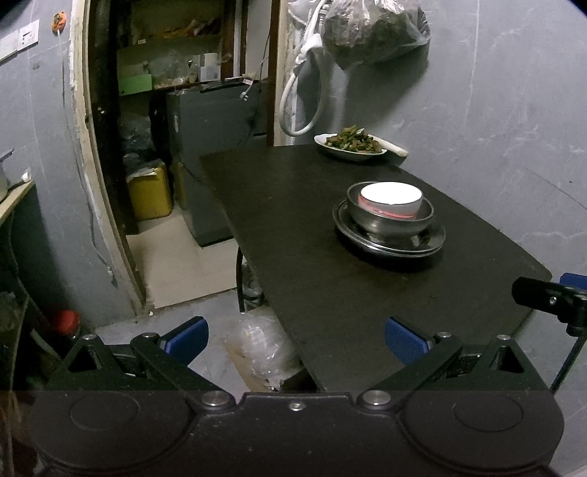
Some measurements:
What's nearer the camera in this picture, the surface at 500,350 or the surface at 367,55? The surface at 500,350
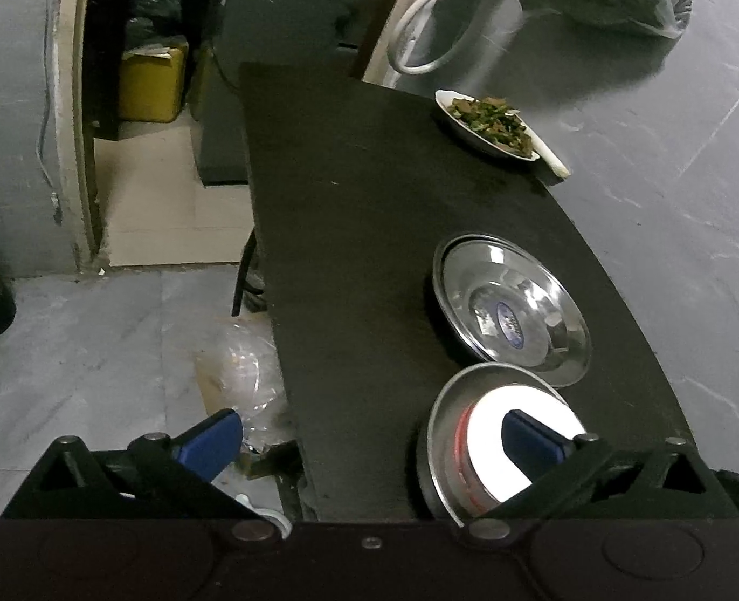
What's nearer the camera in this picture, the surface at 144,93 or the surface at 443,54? The surface at 443,54
